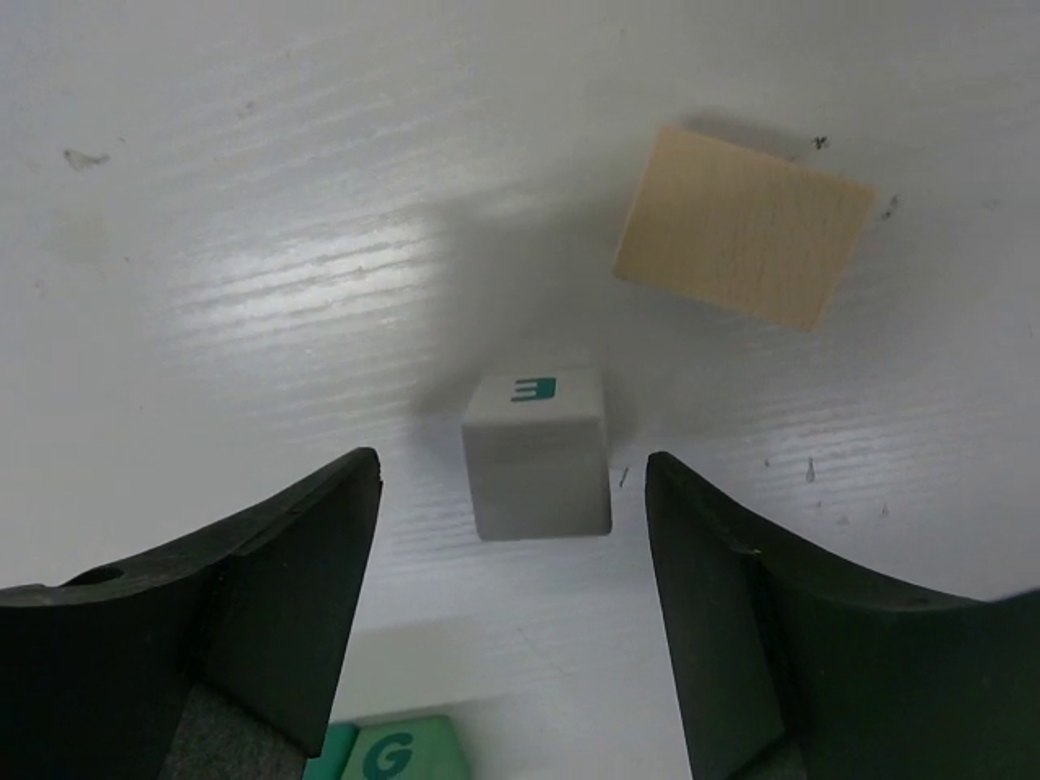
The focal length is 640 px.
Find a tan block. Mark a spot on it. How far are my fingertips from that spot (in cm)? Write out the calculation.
Where the fingertips would meet: at (509, 467), depth ≈ 14.9 cm
Tan block: at (745, 231), depth ≈ 12.2 cm
Ahead = object depth - fingertip depth = 12.2 - 14.9 = -2.7 cm
Right of the fingertips ≈ 4.6 cm
Down from the fingertips ≈ -4.9 cm
Straight-line distance = √(ahead² + right² + down²) = √((-2.7)² + 4.6² + (-4.9)²) = 7.2 cm
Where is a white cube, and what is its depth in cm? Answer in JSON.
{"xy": [532, 426], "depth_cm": 13.0}
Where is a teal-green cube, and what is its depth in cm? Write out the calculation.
Pixel: (420, 748)
Opposite edges: (355, 748), (460, 748)
Span in pixels = 460 - 355 = 105 px
True span ≈ 3.2 cm
Distance = focal length · true span / span in pixels = 640 · 3.2 / 105 = 19.5 cm
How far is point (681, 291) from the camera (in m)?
0.126
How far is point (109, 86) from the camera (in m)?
0.143
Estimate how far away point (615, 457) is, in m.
0.162
